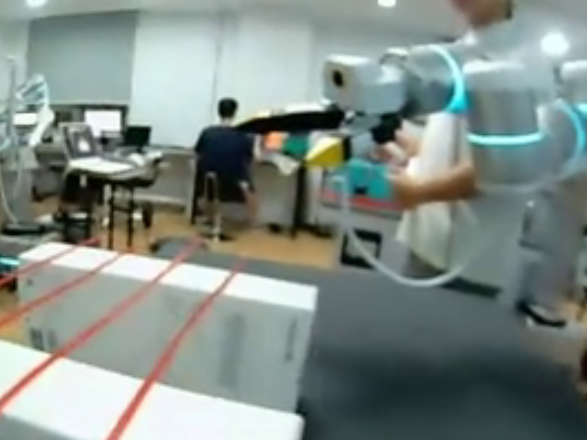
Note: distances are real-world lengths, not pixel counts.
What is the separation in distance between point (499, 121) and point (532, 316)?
2.08 metres

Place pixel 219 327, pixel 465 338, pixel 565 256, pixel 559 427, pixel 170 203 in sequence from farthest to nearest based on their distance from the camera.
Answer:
pixel 170 203
pixel 565 256
pixel 465 338
pixel 559 427
pixel 219 327

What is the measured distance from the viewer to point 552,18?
144.63 inches

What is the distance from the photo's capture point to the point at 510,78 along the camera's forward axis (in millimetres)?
529

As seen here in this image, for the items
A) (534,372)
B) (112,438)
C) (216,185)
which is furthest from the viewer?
(216,185)

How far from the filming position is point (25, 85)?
311.8 cm

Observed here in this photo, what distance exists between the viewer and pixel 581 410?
1.569ft

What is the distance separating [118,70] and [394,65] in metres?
5.44

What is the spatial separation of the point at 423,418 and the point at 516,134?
1.179 ft

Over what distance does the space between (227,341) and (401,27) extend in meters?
5.29

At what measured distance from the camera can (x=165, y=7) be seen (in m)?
5.08

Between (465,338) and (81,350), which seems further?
(465,338)

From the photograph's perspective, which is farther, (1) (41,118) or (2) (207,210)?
(2) (207,210)

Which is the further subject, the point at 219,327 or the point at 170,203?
the point at 170,203

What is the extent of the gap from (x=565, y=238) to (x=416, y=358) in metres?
2.20

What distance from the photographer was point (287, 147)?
474.0 centimetres

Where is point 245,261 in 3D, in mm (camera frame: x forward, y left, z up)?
(911, 92, -80)

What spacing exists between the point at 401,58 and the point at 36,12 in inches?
234.54

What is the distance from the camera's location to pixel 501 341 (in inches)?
26.54

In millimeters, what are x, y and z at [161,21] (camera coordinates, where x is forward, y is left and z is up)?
(5159, 1462, 2438)

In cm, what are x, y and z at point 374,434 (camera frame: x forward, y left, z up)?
(39.4, -8.0, -19.0)

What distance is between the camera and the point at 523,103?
53.3cm

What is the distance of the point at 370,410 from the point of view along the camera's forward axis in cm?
43.5
